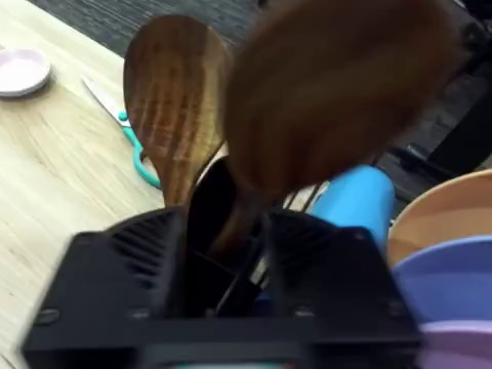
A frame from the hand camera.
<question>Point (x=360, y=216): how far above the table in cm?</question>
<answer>It's 9.0 centimeters up.</answer>
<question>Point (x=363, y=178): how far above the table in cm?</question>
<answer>Its height is 7.8 centimeters.</answer>
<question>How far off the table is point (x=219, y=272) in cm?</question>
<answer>It's 11.3 centimeters up.</answer>
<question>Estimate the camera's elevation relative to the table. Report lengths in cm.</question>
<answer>It's 33.2 centimeters up.</answer>
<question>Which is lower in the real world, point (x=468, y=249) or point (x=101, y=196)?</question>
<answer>It's point (x=101, y=196).</answer>
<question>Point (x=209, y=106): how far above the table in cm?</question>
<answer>Its height is 19.1 centimeters.</answer>
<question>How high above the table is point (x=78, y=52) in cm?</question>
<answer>It's 0.0 centimeters up.</answer>
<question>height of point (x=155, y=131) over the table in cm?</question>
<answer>Its height is 17.3 centimeters.</answer>
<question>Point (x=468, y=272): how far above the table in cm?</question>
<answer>It's 12.9 centimeters up.</answer>
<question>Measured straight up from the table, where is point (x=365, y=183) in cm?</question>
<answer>Its height is 8.0 centimeters.</answer>
